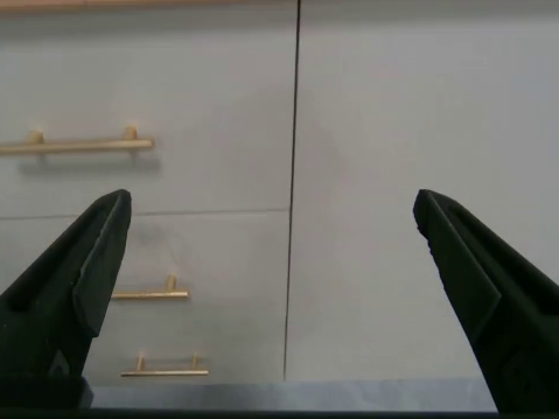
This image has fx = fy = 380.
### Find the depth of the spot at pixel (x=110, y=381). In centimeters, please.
roughly 69.2 centimeters

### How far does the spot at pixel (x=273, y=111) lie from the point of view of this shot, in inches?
roughly 12.7 inches

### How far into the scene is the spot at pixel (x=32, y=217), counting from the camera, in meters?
roughly 0.384 meters

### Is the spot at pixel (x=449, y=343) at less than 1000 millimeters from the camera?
yes

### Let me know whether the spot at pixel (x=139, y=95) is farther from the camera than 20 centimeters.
yes

